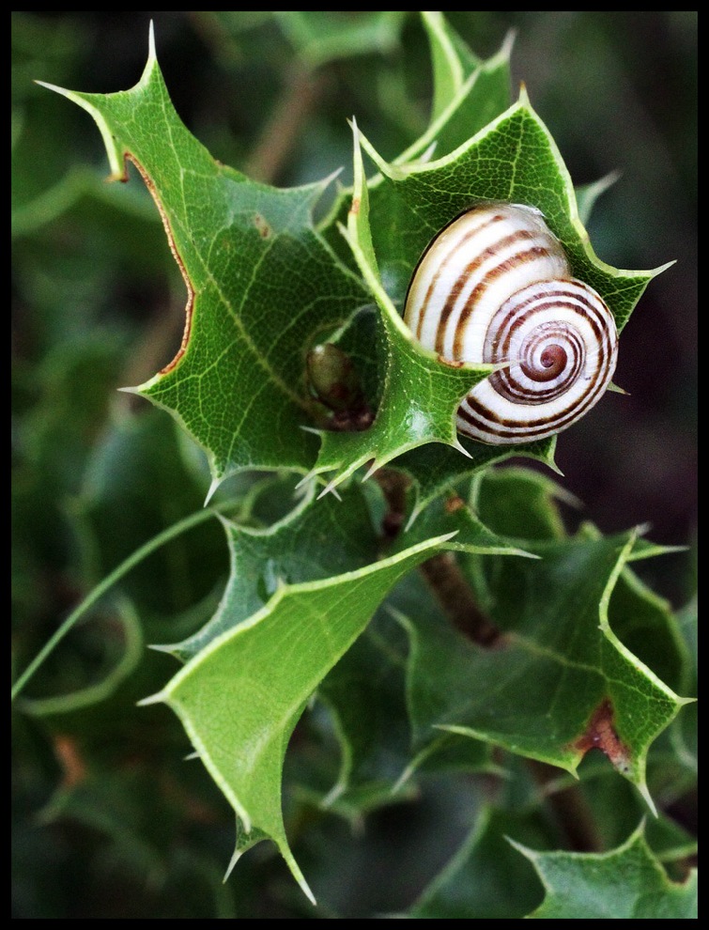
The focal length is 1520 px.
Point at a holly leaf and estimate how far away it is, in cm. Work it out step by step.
Position in the image: (228, 286)
Endpoints: (153, 45), (296, 470)
Size in the image = √((296 - 153)² + (470 - 45)²) = 448 px
Actual size ≈ 3.6 cm
Distance from the camera = focal length × actual size / size in the image = 1520 × 3.6 / 448 = 12.2 cm
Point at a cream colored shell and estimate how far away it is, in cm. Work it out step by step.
Position in the image: (513, 324)
Endpoints: (460, 217), (565, 427)
Size in the image = √((565 - 460)² + (427 - 217)²) = 235 px
Actual size ≈ 1.8 cm
Distance from the camera = focal length × actual size / size in the image = 1520 × 1.8 / 235 = 11.6 cm
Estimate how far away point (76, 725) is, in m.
0.167
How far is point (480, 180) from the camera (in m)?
0.116
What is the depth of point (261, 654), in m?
0.111
